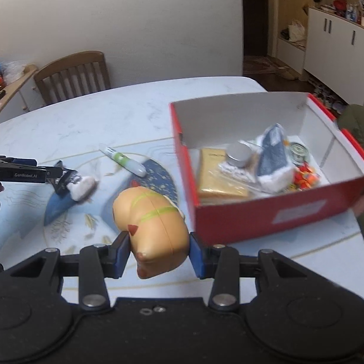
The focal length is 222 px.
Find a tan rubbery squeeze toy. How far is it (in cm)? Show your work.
Position in the image: (152, 223)
Edges: (129, 236), (182, 213)
Apparent size = √((182 − 129)² + (236 − 213)²) = 58 px
Real size ≈ 3.6 cm
Distance = focal length × real size / apparent size = 222 × 3.6 / 58 = 13.8 cm
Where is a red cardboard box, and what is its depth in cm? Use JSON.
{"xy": [278, 214], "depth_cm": 23.0}
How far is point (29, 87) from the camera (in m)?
0.982
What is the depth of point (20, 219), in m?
0.364
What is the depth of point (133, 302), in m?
0.057
